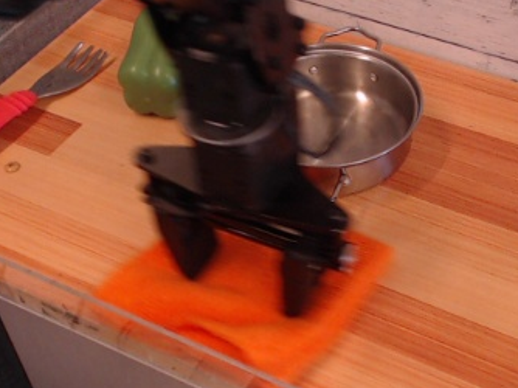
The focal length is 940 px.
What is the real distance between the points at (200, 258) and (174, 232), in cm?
3.0
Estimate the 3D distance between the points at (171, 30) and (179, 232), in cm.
10.6
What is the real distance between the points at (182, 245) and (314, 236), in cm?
7.0
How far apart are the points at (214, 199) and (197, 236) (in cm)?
4.7
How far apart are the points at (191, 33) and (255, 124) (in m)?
0.042
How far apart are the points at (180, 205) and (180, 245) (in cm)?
2.1
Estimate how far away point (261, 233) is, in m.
0.411
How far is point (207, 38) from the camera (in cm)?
34.5
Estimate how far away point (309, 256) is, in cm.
39.4
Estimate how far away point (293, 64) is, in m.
0.362
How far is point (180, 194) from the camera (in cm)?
42.0
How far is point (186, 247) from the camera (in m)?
0.433
